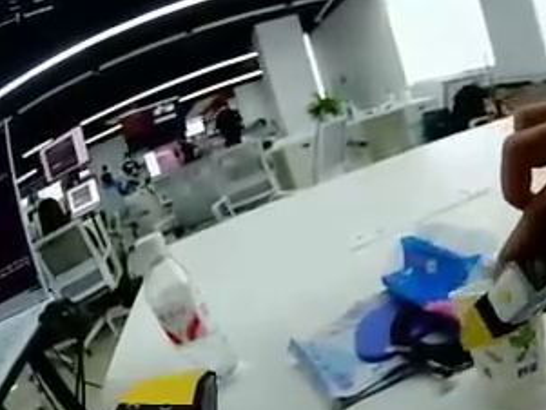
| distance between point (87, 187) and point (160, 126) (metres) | 0.89 |
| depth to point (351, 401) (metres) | 0.30 |
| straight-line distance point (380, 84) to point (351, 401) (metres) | 5.41 |
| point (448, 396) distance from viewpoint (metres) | 0.26 |
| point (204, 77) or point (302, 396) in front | point (302, 396) |
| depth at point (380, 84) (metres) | 5.16 |
